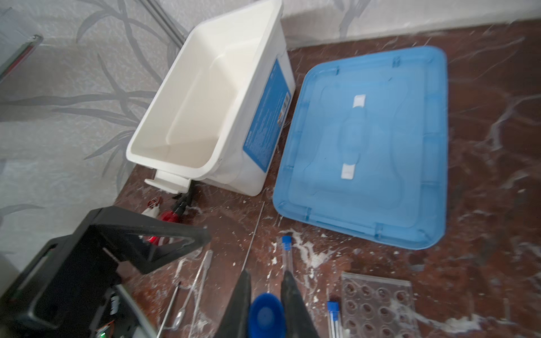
Query: How much distance lies between the point at <427, 160> and the red spray bottle near <169, 216>, point to point?
Result: About 0.501 m
Query: Which one is less deep in the scene, the red spray bottle near <169, 216> or the point at <65, 195>?
Result: The red spray bottle near <169, 216>
Query: Tell me the distance between the point at <448, 146> and the point at <373, 199>.
Result: About 0.131 m
Query: Compute the depth difference, the point at <354, 60> minus the point at <192, 175>.
Result: About 0.153 m
Query: Which is nearer in depth, the point at <448, 146> or the point at <133, 157>?
Result: The point at <448, 146>
Query: Compute the depth of the point at <427, 160> in camera coordinates.
Result: About 0.284 m
